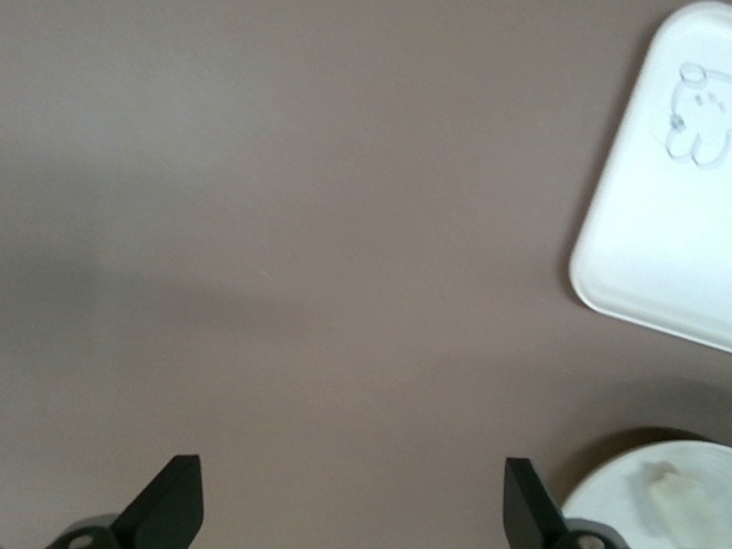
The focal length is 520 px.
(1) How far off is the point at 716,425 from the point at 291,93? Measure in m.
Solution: Roughly 0.417 m.
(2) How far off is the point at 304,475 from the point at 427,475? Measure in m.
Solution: Roughly 0.103 m.
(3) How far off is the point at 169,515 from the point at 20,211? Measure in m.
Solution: Roughly 0.370 m.
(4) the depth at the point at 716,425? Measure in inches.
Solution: 15.4 in or so.
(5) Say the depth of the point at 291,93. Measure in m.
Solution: The depth is 0.378 m.
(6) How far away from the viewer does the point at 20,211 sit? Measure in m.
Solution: The point at 20,211 sits about 0.407 m away.
